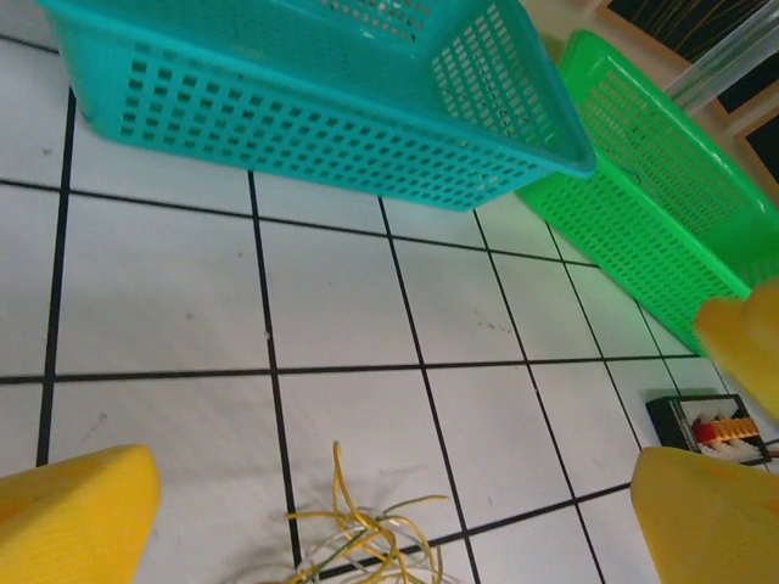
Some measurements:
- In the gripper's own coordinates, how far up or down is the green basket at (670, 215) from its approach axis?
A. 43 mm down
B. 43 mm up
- A. 43 mm down
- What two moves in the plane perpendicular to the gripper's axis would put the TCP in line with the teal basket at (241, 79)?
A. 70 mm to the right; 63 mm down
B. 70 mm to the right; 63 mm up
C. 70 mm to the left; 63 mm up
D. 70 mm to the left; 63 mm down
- C. 70 mm to the left; 63 mm up
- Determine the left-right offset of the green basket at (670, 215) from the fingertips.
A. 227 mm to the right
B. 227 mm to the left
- A. 227 mm to the right
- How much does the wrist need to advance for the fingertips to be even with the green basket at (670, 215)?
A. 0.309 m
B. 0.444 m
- A. 0.309 m
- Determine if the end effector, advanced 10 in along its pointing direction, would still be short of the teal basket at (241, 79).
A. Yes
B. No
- B. No
